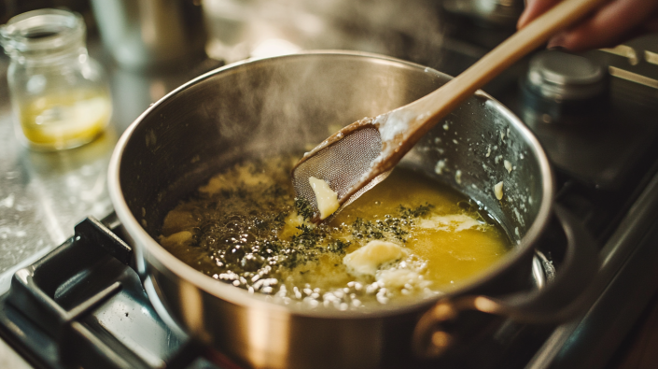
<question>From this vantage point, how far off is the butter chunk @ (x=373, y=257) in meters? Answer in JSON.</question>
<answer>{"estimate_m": 0.394}</answer>
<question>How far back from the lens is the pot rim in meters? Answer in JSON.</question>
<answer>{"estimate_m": 0.283}</answer>
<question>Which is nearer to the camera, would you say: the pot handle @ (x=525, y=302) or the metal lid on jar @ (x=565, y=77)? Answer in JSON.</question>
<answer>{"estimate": "pot handle"}</answer>
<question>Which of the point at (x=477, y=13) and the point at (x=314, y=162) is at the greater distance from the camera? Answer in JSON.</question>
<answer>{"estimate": "point at (x=477, y=13)"}</answer>
